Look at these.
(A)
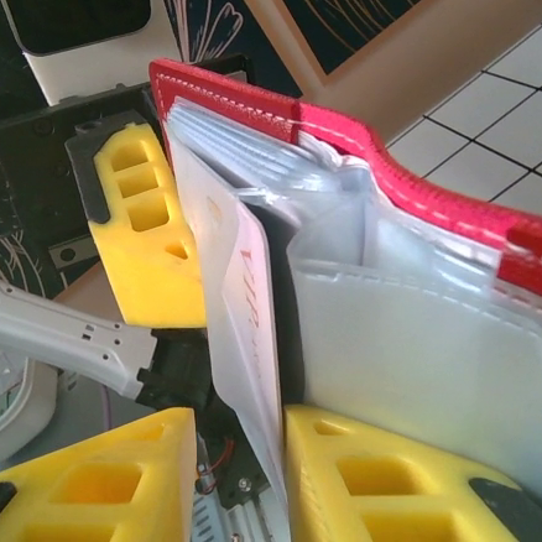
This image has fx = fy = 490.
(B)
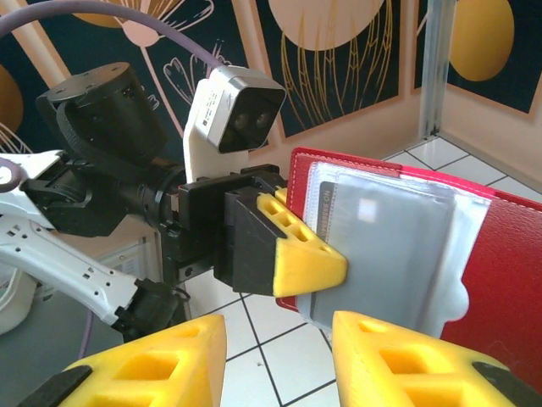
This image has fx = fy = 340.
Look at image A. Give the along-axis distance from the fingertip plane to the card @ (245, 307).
0.8 cm
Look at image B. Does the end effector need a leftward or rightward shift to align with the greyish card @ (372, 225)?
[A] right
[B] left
[A]
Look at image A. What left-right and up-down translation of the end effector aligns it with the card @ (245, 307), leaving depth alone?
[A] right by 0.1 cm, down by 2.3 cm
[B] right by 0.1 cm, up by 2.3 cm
[B]
